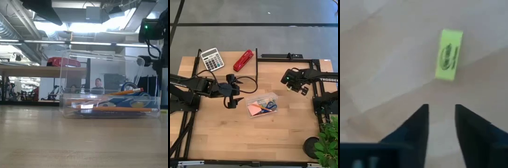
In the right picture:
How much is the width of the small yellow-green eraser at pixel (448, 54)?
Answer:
2.2 centimeters
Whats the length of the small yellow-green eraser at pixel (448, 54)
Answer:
5.3 centimeters
